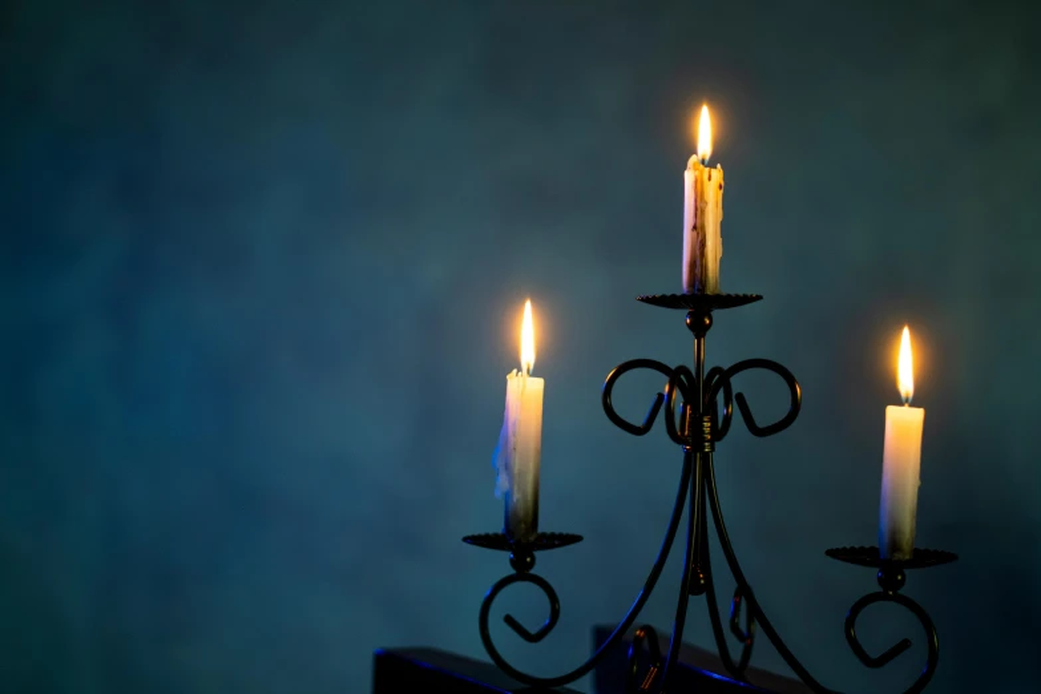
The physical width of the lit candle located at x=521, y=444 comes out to 23 millimeters.
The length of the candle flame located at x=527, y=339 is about 45 millimeters.
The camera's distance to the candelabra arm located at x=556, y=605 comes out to 918 millimeters.
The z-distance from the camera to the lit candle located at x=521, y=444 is 888 millimeters.
